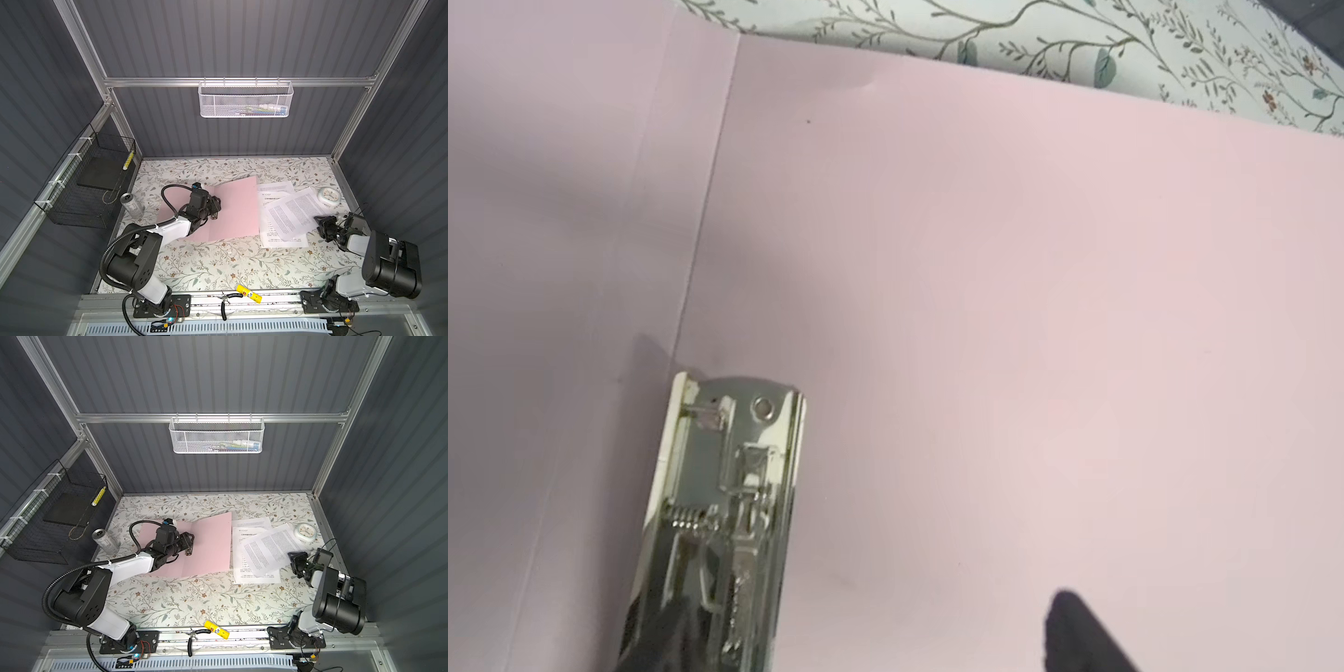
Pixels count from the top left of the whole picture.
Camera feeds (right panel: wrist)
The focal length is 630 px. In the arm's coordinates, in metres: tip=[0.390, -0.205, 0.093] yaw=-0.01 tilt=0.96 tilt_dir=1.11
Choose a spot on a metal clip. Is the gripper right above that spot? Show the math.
Metal clip: at (737, 487)
Going straight down, the gripper lands at: (717, 597)
Error right in the image ~ 0.003 m
Error up in the image ~ 0.023 m
Image right, in the arm's axes = (cos(yaw), sin(yaw)) = (cos(-0.01), sin(-0.01)) = (1.000, -0.010)
Image up, in the arm's axes = (-sin(yaw), cos(yaw)) = (0.010, 1.000)
Move = error right * image right + error up * image up = 0.003 * (1.000, -0.010) + 0.023 * (0.010, 1.000) = (0.003, 0.023) m
New position = tip + move = (0.390, -0.205) + (0.003, 0.023) = (0.393, -0.182) m
Length of the move = sqrt(0.003**2 + 0.023**2) = 0.023 m
Lined up (within 0.02 m)? 0.023 >= 0.02, so no
